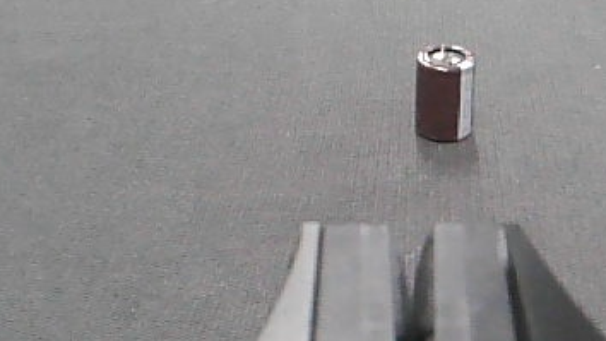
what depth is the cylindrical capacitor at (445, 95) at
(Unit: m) 0.422 meters
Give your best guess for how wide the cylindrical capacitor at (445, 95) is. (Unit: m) 0.029 meters
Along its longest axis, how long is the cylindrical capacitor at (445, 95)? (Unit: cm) 4.9 centimeters
